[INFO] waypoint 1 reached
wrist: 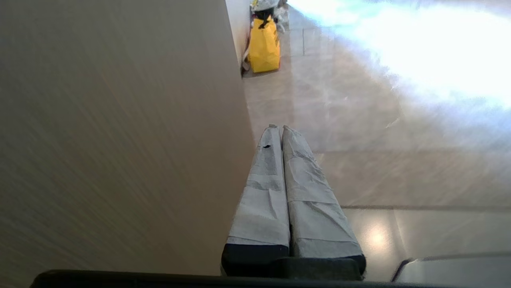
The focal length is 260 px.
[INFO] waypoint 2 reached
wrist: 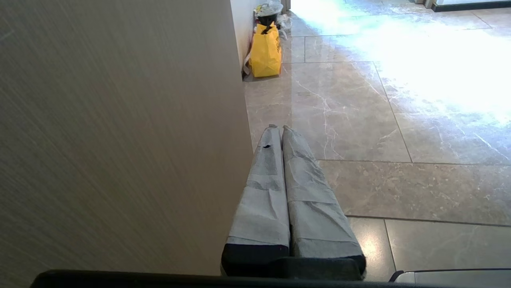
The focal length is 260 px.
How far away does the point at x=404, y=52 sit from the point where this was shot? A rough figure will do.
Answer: 1627 mm.
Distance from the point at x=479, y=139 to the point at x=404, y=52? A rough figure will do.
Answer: 811 mm.
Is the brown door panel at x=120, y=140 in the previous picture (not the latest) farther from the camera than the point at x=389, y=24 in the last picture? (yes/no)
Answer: No.
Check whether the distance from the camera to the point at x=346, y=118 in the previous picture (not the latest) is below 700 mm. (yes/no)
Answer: No.
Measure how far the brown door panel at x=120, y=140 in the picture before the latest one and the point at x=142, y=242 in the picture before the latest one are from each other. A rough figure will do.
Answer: 86 mm.
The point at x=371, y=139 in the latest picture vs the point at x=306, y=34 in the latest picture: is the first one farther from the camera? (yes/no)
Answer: No.
